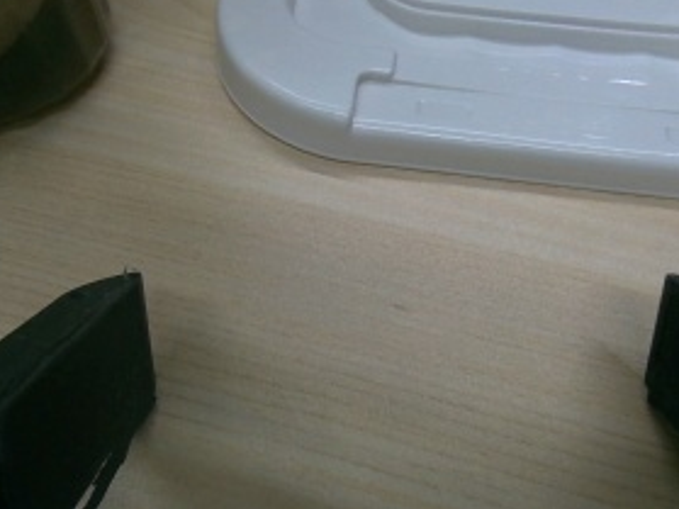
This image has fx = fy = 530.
which one is more distant pixel 629,235 or pixel 105,312 Answer: pixel 629,235
Determine the distance from pixel 234,186 to pixel 629,235. In cm, please. No need to be exact. Number only. Answer: 9
Say the depth of pixel 412,47. In cm, please. No need to be exact. Number only. Answer: 13
What depth would a depth sensor at the camera report for pixel 234,186? In cm, please. No need to be exact. Number only. Answer: 12
For the log: distance between pixel 105,312 and pixel 100,254? In cm, please. No need to be exact. Number only. Answer: 5
